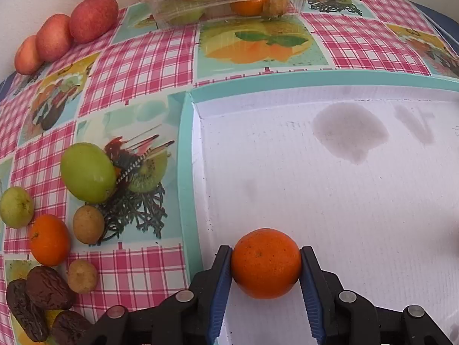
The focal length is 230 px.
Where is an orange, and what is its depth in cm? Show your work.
Position in the image: (266, 258)
Edge pixels: (231, 263), (301, 263)
Size in pixels = 301 − 231 = 70 px
True size ≈ 3.3 cm
Distance from the camera = focal length × true size ÷ size in pixels = 230 × 3.3 ÷ 70 = 10.8 cm
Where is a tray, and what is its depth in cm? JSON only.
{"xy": [386, 201], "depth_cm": 14.2}
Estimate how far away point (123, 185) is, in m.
0.147
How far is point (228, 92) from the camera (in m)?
0.143
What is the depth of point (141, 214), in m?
0.141
